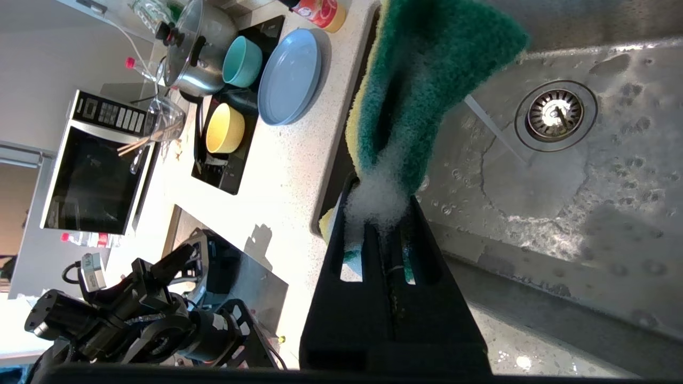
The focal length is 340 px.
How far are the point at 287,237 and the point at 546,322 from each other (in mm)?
420

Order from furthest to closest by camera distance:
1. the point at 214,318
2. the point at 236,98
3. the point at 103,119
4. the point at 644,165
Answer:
the point at 103,119 → the point at 236,98 → the point at 214,318 → the point at 644,165

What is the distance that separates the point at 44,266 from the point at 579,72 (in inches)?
78.42

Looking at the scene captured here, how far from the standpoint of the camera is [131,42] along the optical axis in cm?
144.9

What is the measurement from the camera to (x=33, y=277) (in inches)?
58.69

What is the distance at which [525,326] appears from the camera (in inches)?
13.16

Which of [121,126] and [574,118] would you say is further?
[121,126]

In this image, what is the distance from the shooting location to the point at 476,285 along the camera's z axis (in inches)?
17.91

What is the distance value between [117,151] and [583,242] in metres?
1.411

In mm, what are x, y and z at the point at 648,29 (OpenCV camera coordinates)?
(389, -207, 435)

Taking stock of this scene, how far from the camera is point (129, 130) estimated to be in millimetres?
1229

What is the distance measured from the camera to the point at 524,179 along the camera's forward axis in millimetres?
552

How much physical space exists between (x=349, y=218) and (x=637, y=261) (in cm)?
49.8

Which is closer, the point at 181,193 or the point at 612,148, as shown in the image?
the point at 612,148

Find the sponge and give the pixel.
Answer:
(421, 80)

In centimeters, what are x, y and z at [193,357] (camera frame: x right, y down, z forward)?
(-27.3, 30.3, 63.2)

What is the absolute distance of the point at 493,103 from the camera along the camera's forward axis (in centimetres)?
61.1

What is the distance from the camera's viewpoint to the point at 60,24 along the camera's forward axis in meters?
1.336
